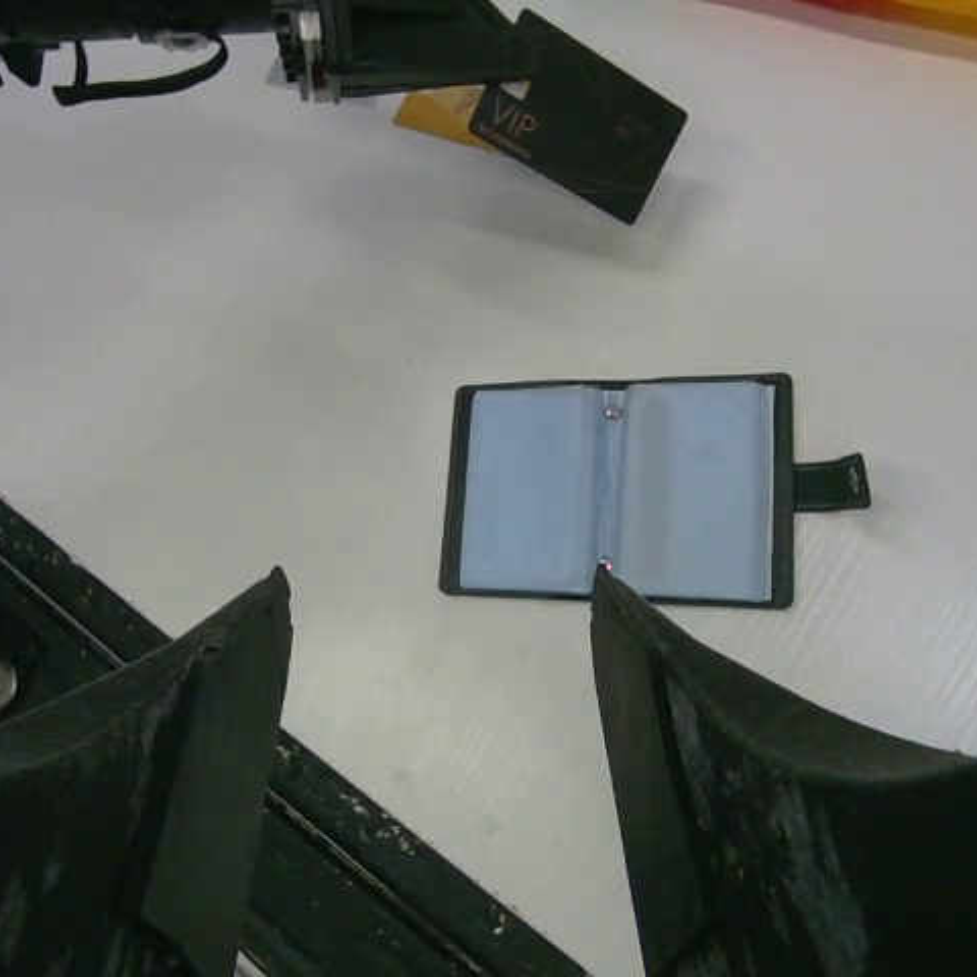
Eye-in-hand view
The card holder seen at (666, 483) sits thirty-six centimetres from the camera.
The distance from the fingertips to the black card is twenty-seven centimetres.
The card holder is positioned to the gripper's right.
